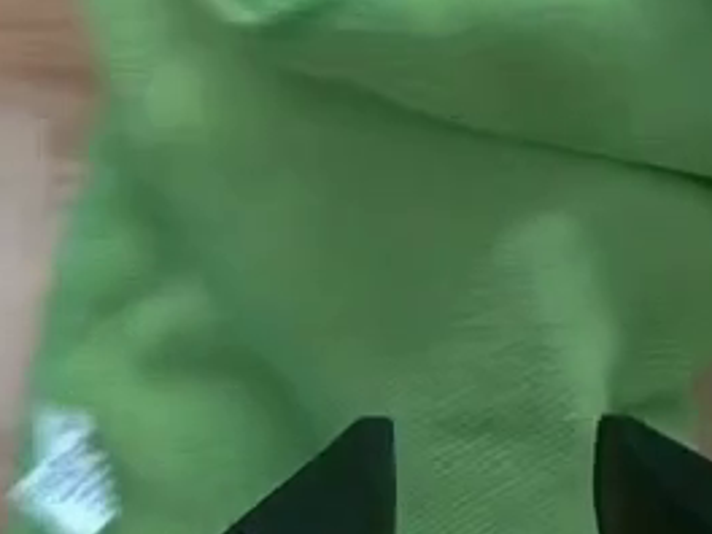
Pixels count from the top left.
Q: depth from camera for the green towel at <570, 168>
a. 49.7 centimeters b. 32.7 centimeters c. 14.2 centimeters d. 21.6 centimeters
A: c. 14.2 centimeters
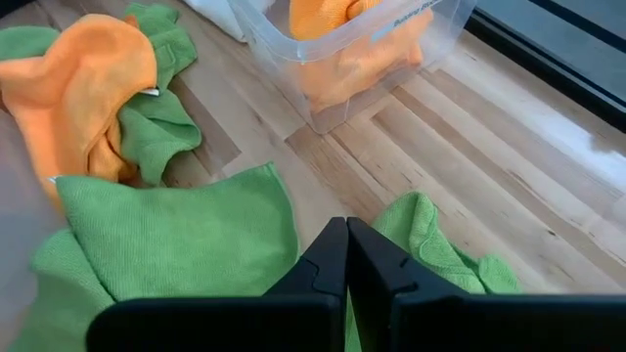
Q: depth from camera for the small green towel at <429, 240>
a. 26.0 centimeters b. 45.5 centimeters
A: a. 26.0 centimeters
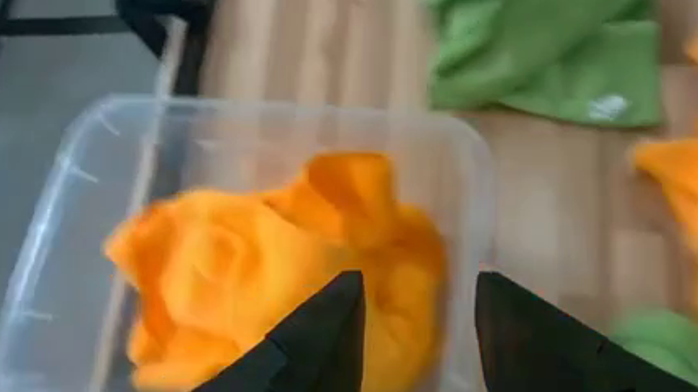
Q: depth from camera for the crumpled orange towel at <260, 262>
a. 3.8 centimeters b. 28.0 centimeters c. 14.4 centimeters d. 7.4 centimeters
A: b. 28.0 centimeters
